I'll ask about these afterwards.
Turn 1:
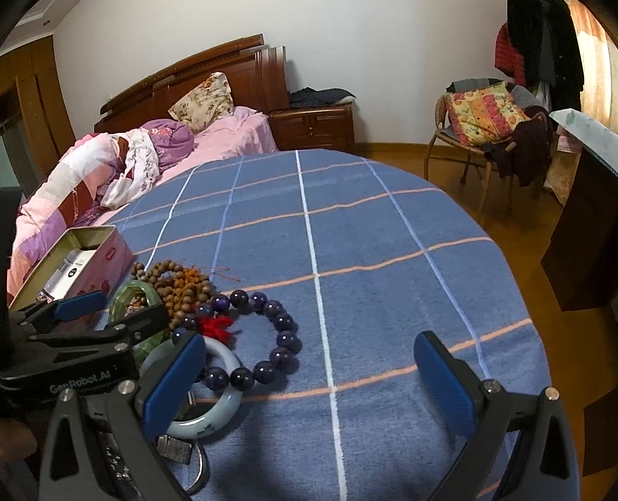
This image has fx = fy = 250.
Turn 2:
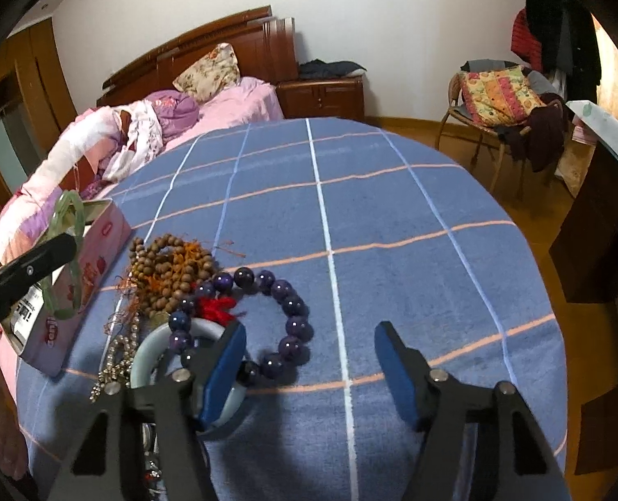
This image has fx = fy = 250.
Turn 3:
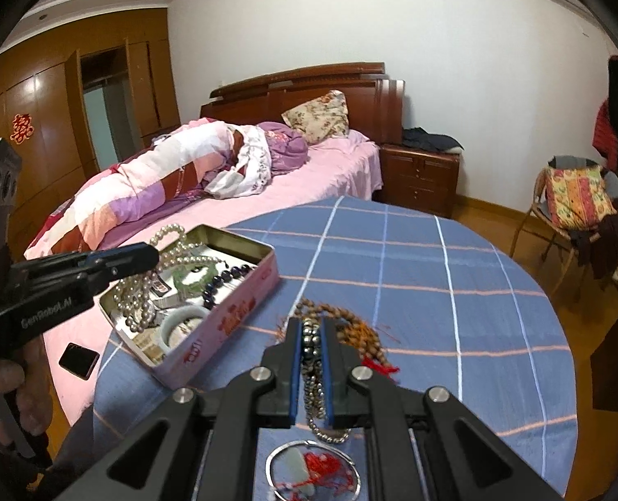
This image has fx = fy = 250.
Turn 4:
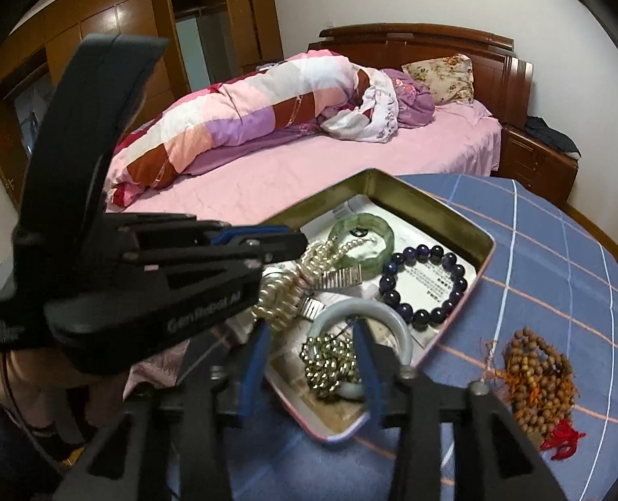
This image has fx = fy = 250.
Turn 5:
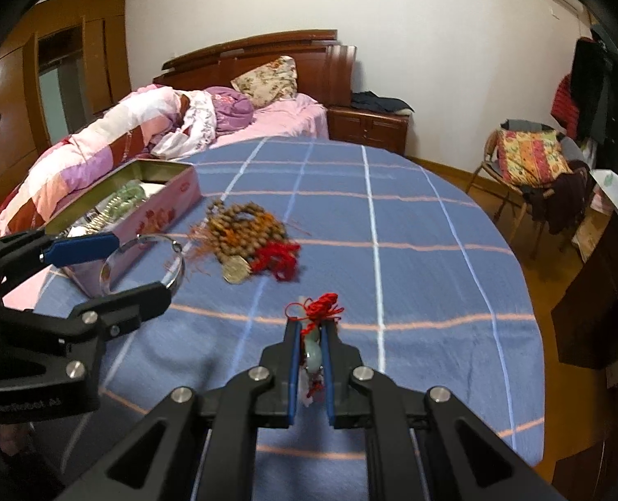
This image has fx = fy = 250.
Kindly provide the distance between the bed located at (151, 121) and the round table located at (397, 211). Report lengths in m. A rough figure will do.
Measured in 3D, the distance from the bed located at (151, 121) to the round table located at (397, 211) is 1.02 metres.
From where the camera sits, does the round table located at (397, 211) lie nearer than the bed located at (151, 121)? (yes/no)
Yes
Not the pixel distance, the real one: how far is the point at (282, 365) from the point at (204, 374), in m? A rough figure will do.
The Euclidean distance from the point at (282, 365) to the point at (204, 374) measures 0.09 metres.
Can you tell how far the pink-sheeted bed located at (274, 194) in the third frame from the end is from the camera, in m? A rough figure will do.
Measured from the camera, the pink-sheeted bed located at (274, 194) in the third frame from the end is 0.95 metres away.
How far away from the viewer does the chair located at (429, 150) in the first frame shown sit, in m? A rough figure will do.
The distance from the camera to the chair located at (429, 150) in the first frame shown comes out to 1.11 metres.
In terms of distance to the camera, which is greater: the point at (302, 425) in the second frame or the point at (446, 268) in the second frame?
Of the two, the point at (302, 425) in the second frame and the point at (446, 268) in the second frame, the farther is the point at (446, 268) in the second frame.
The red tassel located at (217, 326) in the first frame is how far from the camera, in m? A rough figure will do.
As far as I can tell, the red tassel located at (217, 326) in the first frame is 0.15 metres from the camera.
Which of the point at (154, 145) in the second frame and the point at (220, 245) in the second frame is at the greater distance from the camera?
Of the point at (154, 145) in the second frame and the point at (220, 245) in the second frame, the more distant from the viewpoint is the point at (154, 145) in the second frame.
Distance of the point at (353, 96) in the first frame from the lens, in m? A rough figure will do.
Relative to the camera, the point at (353, 96) in the first frame sits at a depth of 1.45 metres.
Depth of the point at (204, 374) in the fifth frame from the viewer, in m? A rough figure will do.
The camera is separated from the point at (204, 374) in the fifth frame by 0.14 metres.
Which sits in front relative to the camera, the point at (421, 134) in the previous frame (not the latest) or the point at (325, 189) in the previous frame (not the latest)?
When the point at (421, 134) in the previous frame (not the latest) and the point at (325, 189) in the previous frame (not the latest) are compared by distance to the camera, the closer is the point at (325, 189) in the previous frame (not the latest).
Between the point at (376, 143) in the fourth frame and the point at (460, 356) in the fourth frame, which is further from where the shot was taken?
Of the point at (460, 356) in the fourth frame and the point at (376, 143) in the fourth frame, the one farther from the camera is the point at (376, 143) in the fourth frame.
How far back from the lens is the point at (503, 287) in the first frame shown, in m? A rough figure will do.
The camera sees the point at (503, 287) in the first frame shown at a depth of 0.14 metres.
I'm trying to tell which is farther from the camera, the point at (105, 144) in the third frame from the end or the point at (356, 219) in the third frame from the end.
Between the point at (105, 144) in the third frame from the end and the point at (356, 219) in the third frame from the end, the more distant from the lens is the point at (105, 144) in the third frame from the end.
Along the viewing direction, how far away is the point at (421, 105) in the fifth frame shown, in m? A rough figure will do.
The camera sees the point at (421, 105) in the fifth frame shown at a depth of 1.53 metres.
